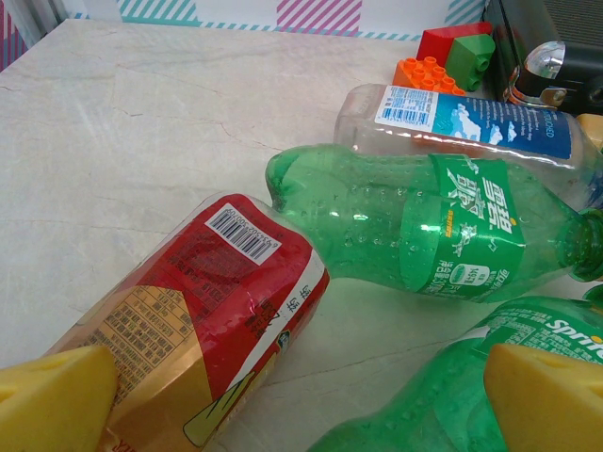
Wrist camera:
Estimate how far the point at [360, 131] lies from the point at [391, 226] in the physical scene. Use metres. Straight line: 0.066 m.
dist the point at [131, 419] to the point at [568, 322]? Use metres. Around 0.124 m.
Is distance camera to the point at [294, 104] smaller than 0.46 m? Yes.
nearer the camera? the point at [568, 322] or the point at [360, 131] The point at [568, 322].
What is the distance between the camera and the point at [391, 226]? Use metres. Close to 0.141 m.
